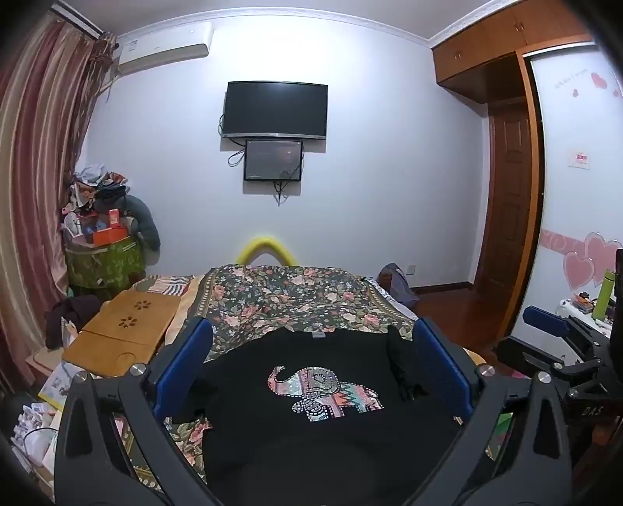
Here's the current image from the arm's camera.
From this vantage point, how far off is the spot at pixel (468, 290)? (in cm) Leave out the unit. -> 222.0
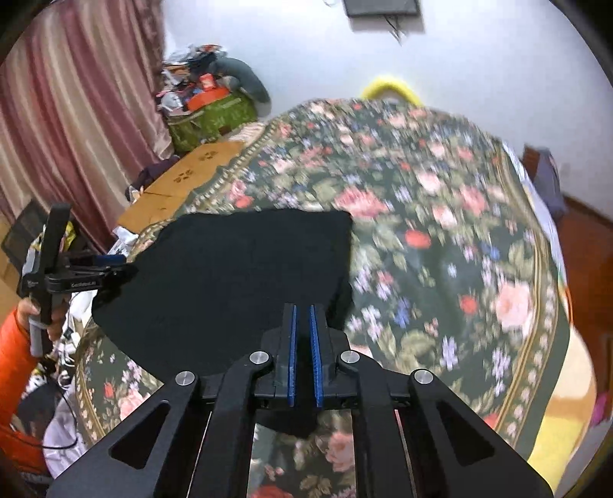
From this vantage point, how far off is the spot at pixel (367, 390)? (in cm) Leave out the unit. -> 6.1
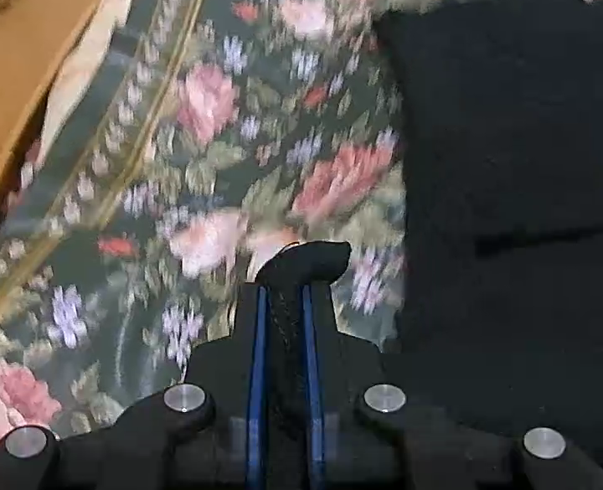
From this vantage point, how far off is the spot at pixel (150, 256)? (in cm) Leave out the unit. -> 25.9
